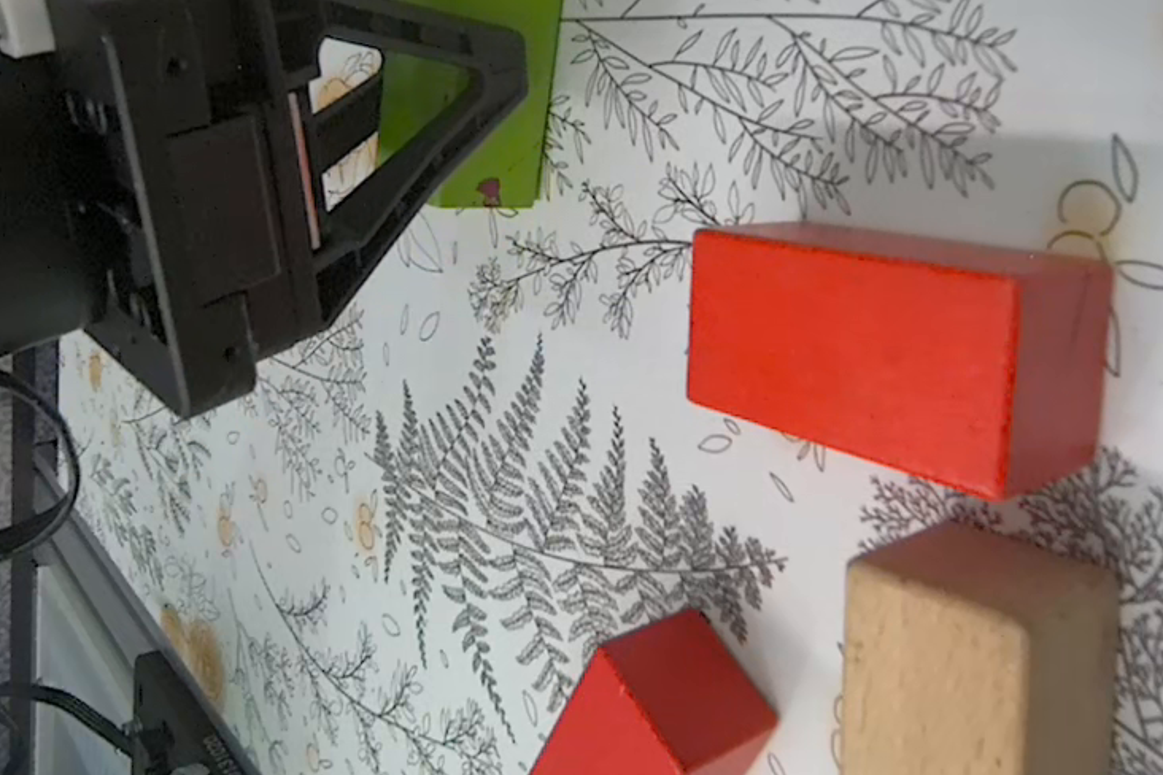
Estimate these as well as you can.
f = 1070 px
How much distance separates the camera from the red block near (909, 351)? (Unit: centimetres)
about 15.4 centimetres
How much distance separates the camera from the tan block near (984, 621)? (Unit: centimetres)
about 14.7 centimetres
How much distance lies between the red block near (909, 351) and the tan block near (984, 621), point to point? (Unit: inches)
about 1.4 inches
